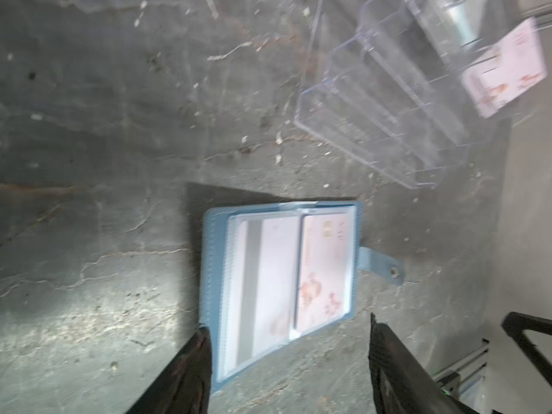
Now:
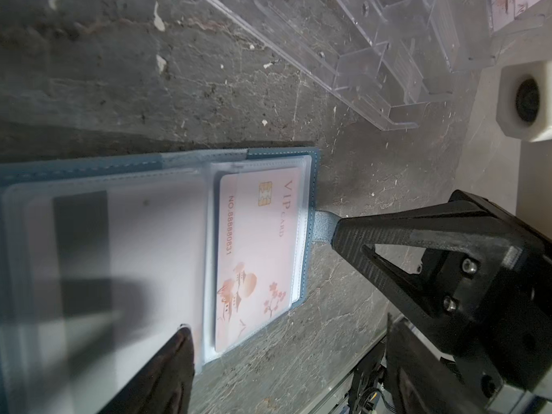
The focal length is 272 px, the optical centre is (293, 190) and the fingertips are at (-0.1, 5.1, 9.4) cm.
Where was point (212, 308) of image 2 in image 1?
[295, 299]
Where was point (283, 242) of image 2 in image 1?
[338, 264]
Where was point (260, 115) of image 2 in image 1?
[324, 181]
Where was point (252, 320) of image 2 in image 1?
[317, 317]
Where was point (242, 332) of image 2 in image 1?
[311, 324]
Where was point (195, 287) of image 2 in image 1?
[289, 282]
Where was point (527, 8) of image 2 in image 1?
[507, 102]
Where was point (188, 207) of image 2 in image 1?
[289, 233]
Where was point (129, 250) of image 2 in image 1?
[267, 254]
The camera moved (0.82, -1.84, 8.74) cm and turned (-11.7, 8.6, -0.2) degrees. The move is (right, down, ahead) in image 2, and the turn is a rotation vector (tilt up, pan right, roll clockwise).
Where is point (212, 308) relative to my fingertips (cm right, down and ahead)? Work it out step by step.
In image 1: (295, 299)
Lens distortion: small
Without the rotation = (295, 299) rotated by (11.7, -8.6, 0.2) degrees = (255, 239)
Parallax in y = 239 - 308 = -69 px
Pixels from centre = 239 - 190 = 49 px
Depth = (focal length · move down - pixels from centre · move ahead) / parallax = (272 · (-1.84) - 49 · 8.74) / (-69) = (-500.48 - 428.26) / (-69) = -928.74 / (-69) = 13.5 cm
Right of the camera ≈ -4.0 cm
Down from the camera ≈ 5.4 cm
Offset = (right, down, depth) - fingertips = (-4.0, 5.4, 13.5) - (-0.1, 5.1, 9.4) = (-3.9, 0.3, 4.1) cm
Between the fingers? no
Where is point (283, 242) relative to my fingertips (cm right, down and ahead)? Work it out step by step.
In image 1: (338, 264)
Lens distortion: small, but non-square pixels can throw off triangulation
Depth by eye ≈ 16.0 cm
Right of the camera ≈ -0.6 cm
Down from the camera ≈ 2.8 cm
Offset = (right, down, depth) - fingertips = (-0.6, 2.8, 16.0) - (-0.1, 5.1, 9.4) = (-0.5, -2.3, 6.6) cm
Between the fingers? no
